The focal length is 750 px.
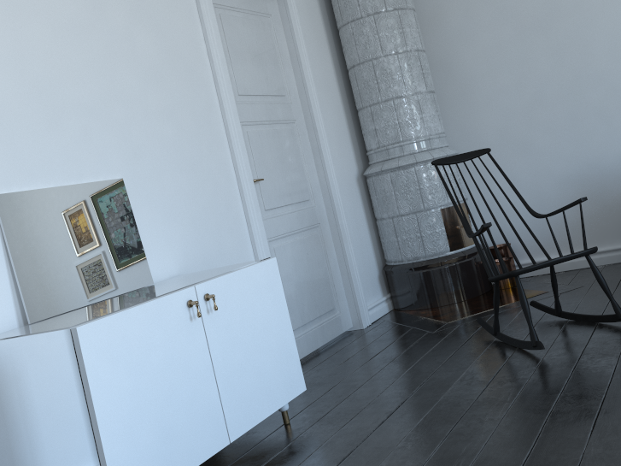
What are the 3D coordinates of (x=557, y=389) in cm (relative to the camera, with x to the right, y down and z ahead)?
(97, 61, 301)

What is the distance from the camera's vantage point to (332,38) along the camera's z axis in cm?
567

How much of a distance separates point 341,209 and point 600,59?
6.93ft

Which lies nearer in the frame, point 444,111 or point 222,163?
point 222,163

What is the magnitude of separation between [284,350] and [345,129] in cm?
259

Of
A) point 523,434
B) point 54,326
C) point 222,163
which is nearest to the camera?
point 523,434

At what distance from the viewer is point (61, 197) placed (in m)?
3.13

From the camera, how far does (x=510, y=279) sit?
5379 mm

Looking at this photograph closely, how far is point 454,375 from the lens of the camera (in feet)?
11.6

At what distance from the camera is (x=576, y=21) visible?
17.1 ft

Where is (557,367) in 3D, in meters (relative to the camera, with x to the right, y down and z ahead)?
(1.07, 0.58, 3.29)

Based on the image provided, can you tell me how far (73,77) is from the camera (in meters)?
3.31

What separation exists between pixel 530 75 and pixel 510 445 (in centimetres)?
354

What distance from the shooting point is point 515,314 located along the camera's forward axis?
178 inches

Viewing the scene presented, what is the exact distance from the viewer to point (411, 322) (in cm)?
502

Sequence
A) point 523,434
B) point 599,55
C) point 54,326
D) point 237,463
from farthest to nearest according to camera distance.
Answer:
1. point 54,326
2. point 599,55
3. point 237,463
4. point 523,434

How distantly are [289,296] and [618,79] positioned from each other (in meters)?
2.75

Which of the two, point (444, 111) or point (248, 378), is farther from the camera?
point (444, 111)

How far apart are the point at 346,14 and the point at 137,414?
145 inches

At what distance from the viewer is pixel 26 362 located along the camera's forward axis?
2.53m

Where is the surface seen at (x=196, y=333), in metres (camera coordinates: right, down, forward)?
(-0.43, 0.37, 2.88)

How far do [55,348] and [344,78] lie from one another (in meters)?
3.78

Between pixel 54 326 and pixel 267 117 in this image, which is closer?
pixel 267 117
